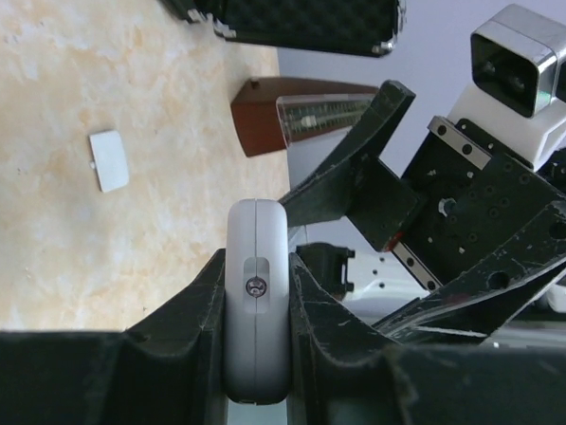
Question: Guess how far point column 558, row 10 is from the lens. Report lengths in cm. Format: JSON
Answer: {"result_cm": 68.5}

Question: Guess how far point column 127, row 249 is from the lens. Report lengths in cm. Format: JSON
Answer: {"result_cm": 36.9}

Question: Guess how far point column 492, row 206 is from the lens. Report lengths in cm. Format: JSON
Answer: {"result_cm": 22.4}

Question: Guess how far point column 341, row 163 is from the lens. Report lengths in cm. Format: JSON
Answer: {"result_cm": 25.7}

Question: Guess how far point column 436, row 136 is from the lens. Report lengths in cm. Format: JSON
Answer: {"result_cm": 25.1}

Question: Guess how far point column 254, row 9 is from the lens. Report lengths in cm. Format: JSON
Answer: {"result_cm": 47.1}

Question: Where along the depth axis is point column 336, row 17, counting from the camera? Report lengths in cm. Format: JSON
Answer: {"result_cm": 47.6}

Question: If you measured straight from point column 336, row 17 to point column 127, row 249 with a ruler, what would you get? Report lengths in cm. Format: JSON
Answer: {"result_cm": 34.7}

